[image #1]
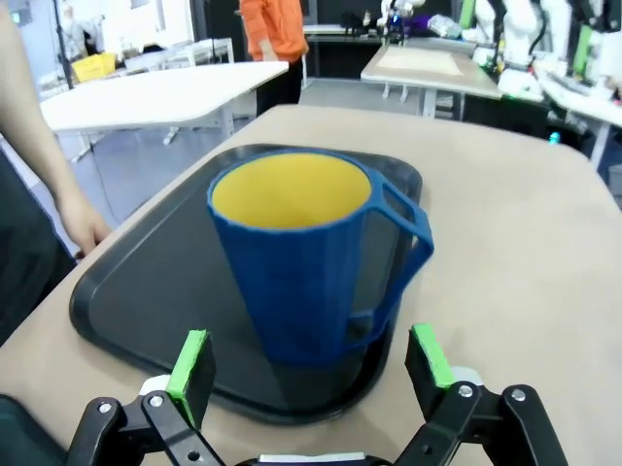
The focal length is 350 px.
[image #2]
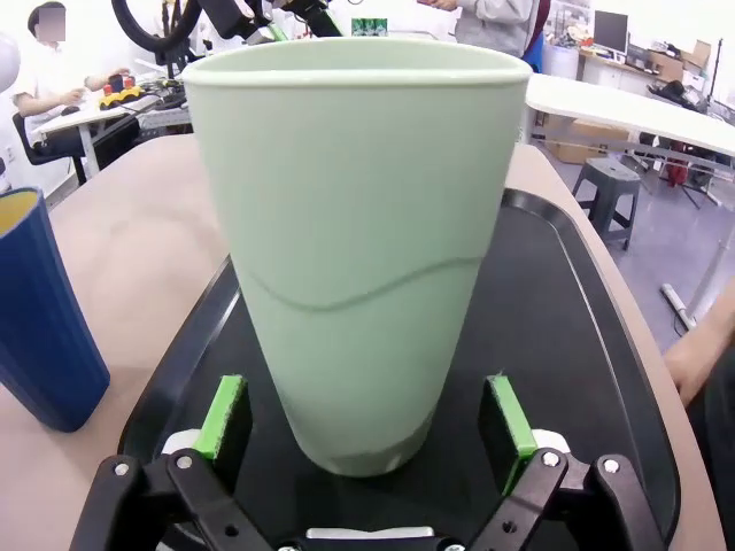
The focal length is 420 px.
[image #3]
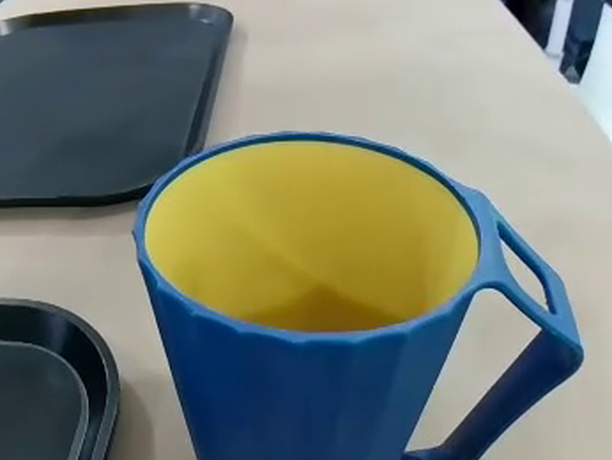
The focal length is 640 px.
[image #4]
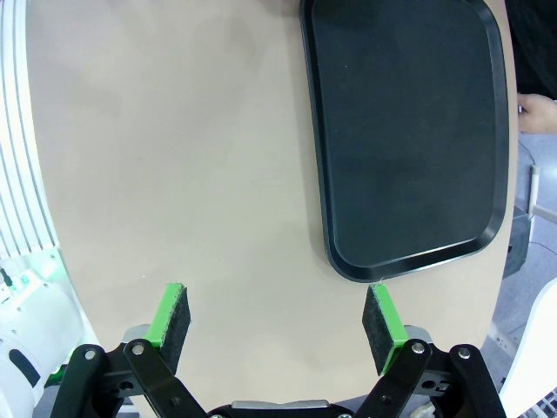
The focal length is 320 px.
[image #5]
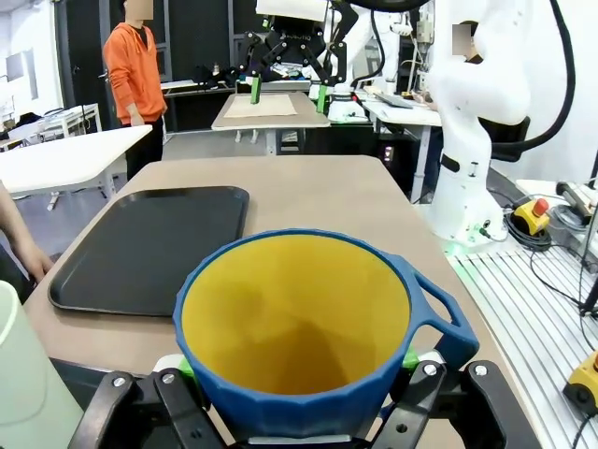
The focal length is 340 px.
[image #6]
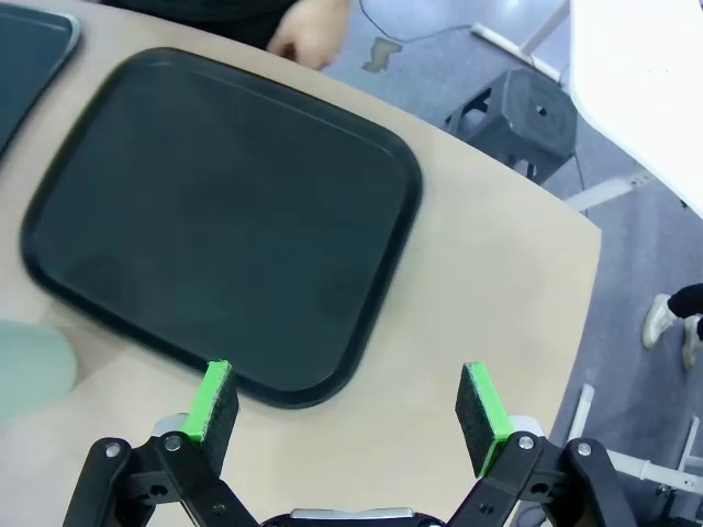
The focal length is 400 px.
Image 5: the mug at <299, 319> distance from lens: 5.9 inches.
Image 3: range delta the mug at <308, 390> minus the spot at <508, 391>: -1.9 inches.
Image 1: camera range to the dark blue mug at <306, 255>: 5.6 inches.
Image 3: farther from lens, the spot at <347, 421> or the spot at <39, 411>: The spot at <39, 411>.
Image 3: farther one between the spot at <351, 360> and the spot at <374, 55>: The spot at <374, 55>.
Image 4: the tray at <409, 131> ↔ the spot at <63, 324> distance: 22.2 inches.
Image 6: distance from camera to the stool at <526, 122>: 38.4 inches.
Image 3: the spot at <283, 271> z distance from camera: 7.6 inches.
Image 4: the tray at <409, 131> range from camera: 12.4 inches.
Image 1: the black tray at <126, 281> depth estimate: 11.1 inches.
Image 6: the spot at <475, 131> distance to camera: 43.6 inches.
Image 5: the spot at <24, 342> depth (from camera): 5.2 inches.
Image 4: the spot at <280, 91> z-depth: 11.3 inches.
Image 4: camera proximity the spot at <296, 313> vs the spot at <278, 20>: The spot at <278, 20>.
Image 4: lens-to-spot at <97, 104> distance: 10.3 inches.
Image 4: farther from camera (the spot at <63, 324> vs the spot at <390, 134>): The spot at <63, 324>.
